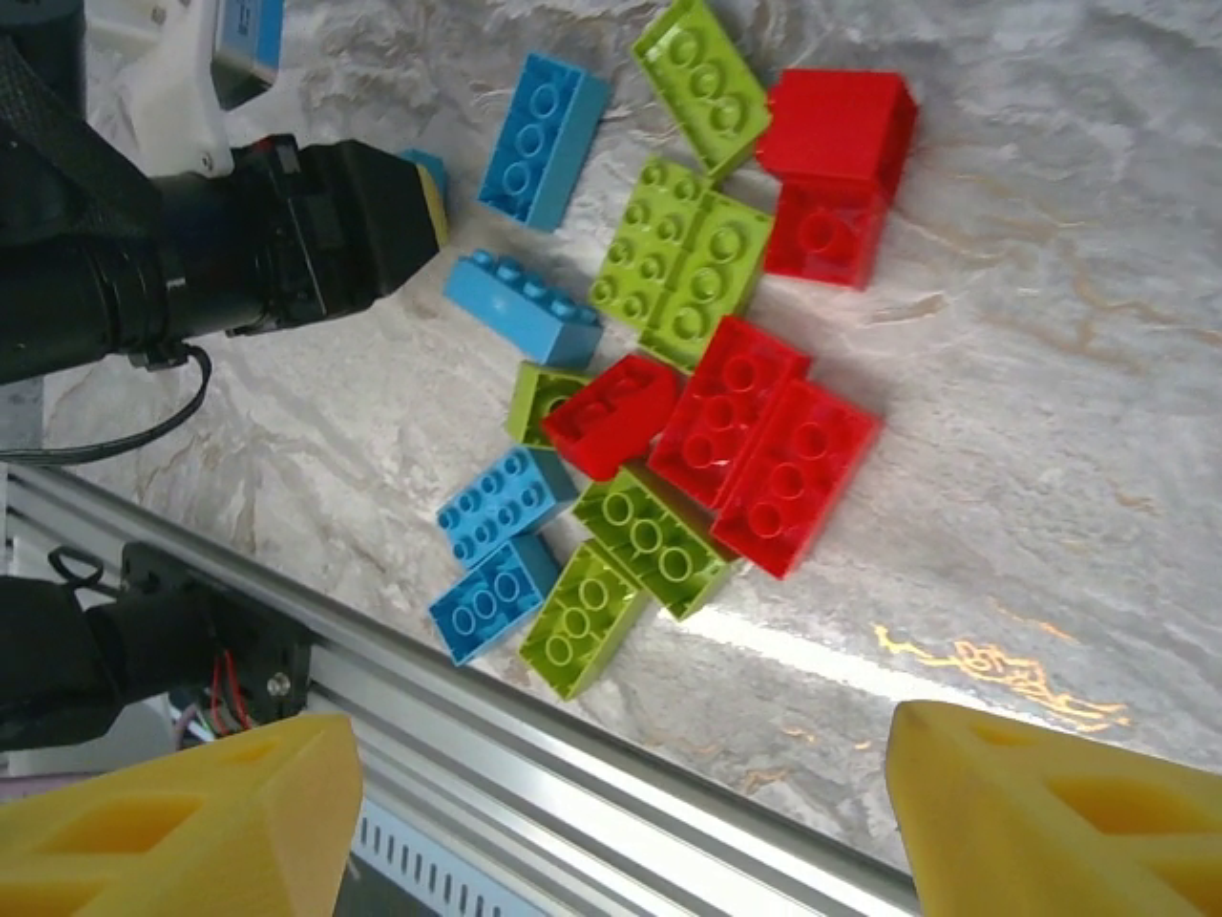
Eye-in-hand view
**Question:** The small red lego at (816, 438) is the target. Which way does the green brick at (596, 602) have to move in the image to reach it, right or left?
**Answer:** right

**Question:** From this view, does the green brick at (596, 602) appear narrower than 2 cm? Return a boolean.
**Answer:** False

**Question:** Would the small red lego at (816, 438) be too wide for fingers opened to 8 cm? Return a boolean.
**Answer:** False

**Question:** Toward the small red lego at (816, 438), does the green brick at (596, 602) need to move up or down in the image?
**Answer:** up

